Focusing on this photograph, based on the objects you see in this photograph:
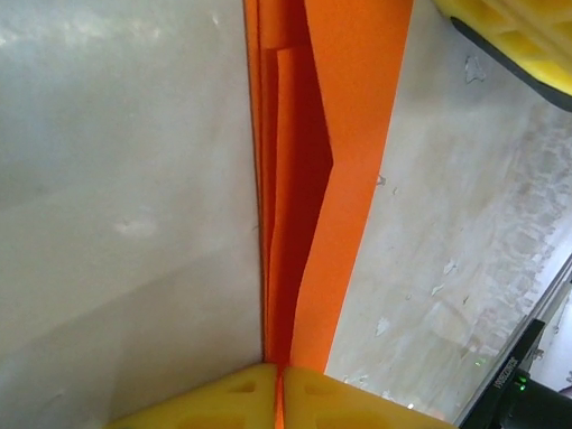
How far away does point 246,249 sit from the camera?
0.249ft

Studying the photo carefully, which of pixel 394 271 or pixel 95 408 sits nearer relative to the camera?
pixel 95 408

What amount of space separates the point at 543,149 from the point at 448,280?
10.1 cm

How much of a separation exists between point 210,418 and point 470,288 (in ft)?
0.525

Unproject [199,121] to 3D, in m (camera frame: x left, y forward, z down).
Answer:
(0.012, 0.060, -0.013)

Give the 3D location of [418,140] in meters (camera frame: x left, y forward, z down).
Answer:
(-0.034, 0.113, -0.019)

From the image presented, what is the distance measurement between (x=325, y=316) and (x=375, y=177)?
32 millimetres

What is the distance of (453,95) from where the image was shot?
120 mm

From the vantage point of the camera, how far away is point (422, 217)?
0.131 m

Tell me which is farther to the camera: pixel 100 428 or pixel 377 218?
pixel 377 218

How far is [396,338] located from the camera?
0.147 meters

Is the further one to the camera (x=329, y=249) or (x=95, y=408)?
(x=329, y=249)

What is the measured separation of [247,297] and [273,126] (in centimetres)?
3.1

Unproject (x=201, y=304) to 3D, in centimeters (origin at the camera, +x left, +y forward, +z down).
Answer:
(1.4, 7.2, 1.5)

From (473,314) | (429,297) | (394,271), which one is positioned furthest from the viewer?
(473,314)

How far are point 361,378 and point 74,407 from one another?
9.5cm

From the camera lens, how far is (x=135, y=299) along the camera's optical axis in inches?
2.42

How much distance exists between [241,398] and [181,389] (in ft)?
0.034

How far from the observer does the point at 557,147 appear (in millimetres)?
247

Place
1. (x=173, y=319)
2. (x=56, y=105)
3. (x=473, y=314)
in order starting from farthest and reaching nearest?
(x=473, y=314)
(x=173, y=319)
(x=56, y=105)

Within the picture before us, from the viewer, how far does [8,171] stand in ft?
0.146

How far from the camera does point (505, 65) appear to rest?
0.336 feet

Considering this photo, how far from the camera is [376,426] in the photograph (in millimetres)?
70
